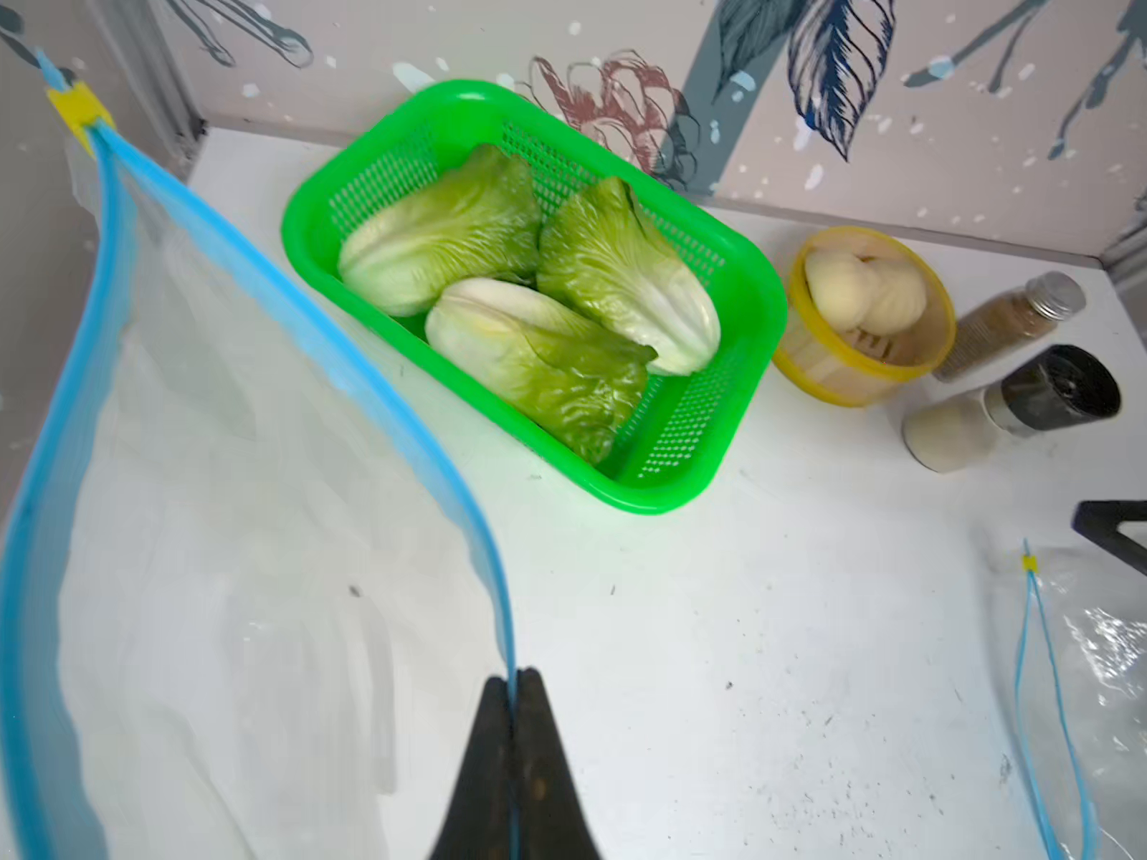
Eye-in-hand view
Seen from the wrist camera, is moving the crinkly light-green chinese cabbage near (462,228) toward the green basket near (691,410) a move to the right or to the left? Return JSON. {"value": "right"}
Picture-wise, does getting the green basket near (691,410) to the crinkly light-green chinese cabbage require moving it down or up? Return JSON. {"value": "up"}
